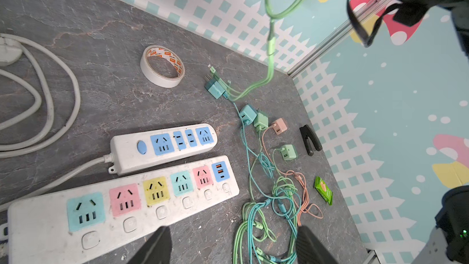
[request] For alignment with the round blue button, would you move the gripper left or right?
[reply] left
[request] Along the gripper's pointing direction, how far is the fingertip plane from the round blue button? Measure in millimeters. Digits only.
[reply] 187
